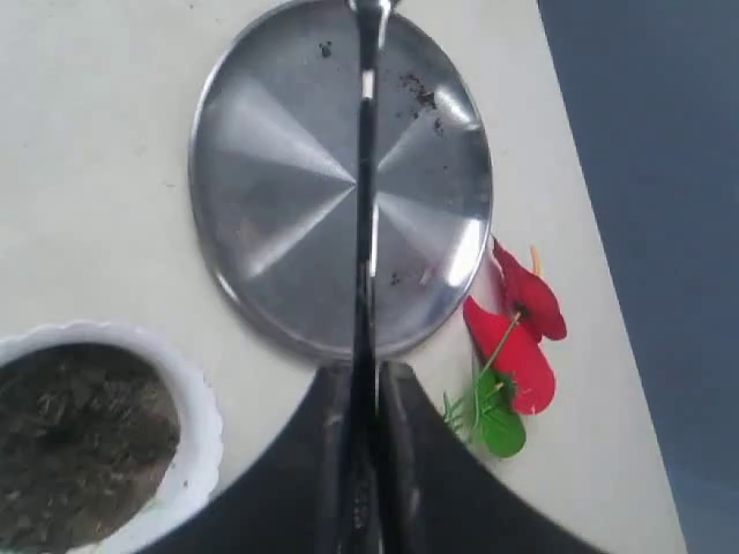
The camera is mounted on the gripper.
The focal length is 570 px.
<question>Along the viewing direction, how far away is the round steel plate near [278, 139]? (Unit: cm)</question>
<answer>About 37.1 cm from the camera.</answer>
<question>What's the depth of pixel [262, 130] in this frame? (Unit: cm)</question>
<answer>It's roughly 36.4 cm from the lens.</answer>
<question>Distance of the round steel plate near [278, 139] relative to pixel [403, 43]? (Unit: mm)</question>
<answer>I get 126 mm.</answer>
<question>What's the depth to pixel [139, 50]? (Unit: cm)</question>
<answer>The camera is 32.0 cm from pixel [139, 50].</answer>
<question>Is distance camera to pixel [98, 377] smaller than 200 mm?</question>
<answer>no</answer>
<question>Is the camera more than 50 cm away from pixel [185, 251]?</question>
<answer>no</answer>
